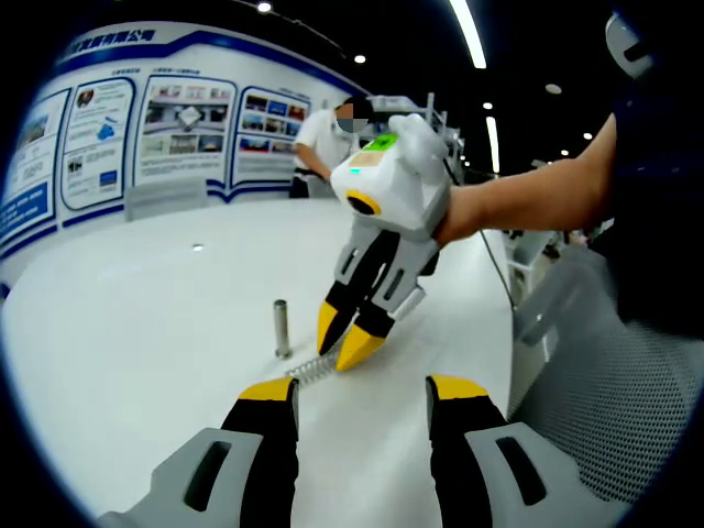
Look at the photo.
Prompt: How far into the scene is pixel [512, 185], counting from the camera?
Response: 19.1 cm

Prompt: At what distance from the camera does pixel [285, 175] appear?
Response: 247.2 cm

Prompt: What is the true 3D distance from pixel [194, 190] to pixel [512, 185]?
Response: 114.2 cm

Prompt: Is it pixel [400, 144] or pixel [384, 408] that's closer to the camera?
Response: Pixel [400, 144]

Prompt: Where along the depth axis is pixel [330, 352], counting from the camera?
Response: 20.8 cm

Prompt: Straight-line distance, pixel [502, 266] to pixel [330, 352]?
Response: 56.4 cm

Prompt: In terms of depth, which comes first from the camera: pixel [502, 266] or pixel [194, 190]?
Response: Pixel [502, 266]

